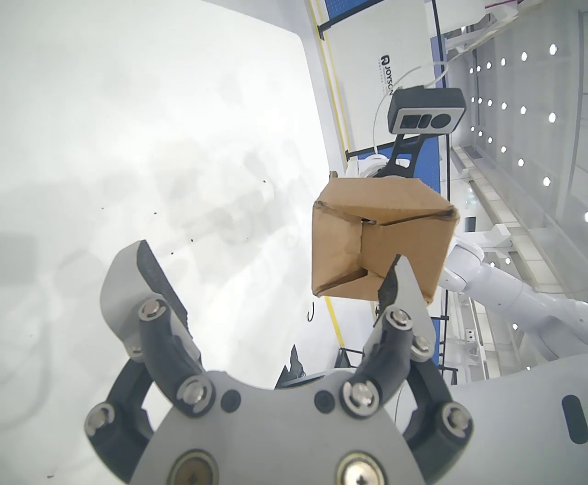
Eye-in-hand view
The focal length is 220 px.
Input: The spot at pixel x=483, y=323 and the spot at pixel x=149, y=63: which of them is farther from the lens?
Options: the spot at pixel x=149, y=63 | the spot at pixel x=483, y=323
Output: the spot at pixel x=483, y=323
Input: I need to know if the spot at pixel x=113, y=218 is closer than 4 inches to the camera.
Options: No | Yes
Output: No
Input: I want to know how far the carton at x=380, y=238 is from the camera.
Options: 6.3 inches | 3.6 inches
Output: 6.3 inches
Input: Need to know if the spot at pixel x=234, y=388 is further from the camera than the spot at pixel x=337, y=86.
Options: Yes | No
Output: No
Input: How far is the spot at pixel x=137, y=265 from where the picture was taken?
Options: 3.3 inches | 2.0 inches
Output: 3.3 inches
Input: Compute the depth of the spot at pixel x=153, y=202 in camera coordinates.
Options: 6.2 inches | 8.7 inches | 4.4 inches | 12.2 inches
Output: 8.7 inches
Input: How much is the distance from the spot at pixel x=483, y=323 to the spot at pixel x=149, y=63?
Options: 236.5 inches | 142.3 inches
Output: 236.5 inches
